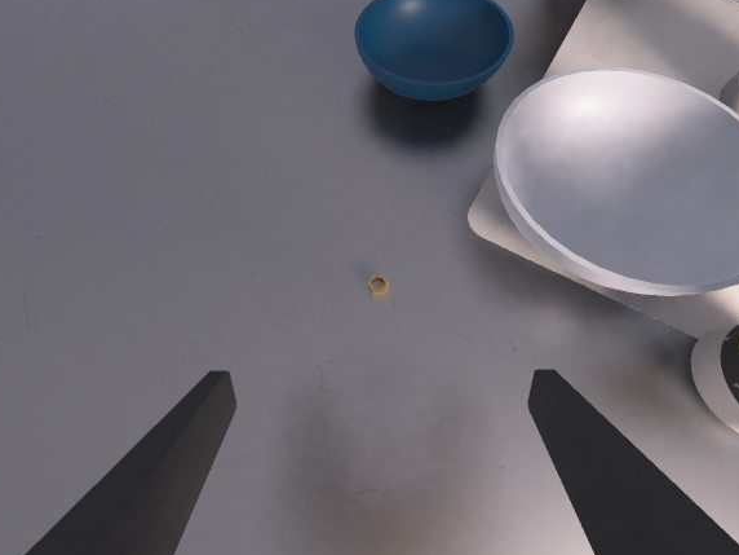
the bowl at (433, 40) lateral side relative to the gripper:
right
sideways alignment to the spot at (324, 414):
2.5 cm left
which closer to hand, the nut at (377, 278) or the bowl at (641, 183):
the nut
